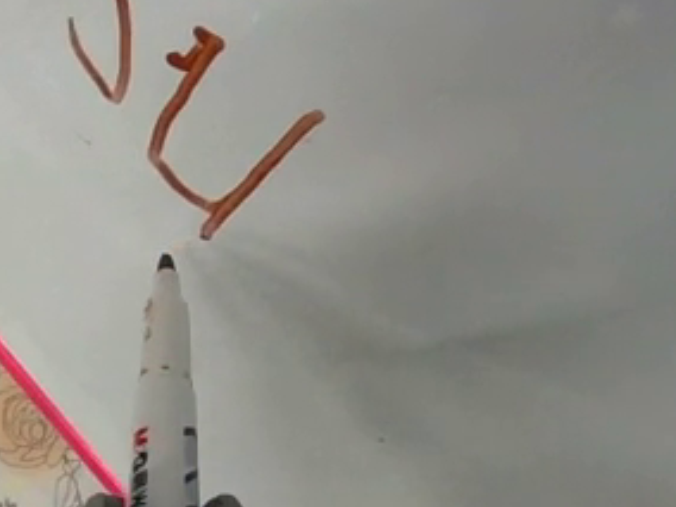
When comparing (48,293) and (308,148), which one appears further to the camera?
(48,293)

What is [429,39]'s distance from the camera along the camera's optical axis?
0.507 ft

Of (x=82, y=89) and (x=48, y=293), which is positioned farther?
(x=48, y=293)

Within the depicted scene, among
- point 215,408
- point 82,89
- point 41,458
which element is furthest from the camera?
point 41,458

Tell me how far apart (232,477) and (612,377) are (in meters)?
0.091

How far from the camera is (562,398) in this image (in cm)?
17.0

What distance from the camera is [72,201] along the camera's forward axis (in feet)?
0.685

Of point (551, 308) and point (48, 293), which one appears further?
point (48, 293)

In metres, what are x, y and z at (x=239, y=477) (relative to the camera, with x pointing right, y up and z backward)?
(-0.022, -0.049, -0.220)

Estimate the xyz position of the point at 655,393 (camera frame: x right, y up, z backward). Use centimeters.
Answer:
(4.6, -2.1, -16.1)

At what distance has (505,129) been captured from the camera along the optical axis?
15.5cm

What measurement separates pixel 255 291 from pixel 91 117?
0.149 feet

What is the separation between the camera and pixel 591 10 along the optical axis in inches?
5.58

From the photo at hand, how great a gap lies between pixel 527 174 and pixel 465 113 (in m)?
0.013

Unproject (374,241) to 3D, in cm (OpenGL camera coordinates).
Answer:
(0.5, 0.2, -17.5)

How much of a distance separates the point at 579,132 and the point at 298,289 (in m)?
0.059

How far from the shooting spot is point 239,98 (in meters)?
0.176

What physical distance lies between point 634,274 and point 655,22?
0.035m

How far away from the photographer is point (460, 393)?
0.180 meters

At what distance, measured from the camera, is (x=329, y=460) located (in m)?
0.204

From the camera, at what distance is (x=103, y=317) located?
21.9cm

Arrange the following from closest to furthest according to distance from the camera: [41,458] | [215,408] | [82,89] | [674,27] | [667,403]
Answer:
[674,27] < [667,403] < [82,89] < [215,408] < [41,458]
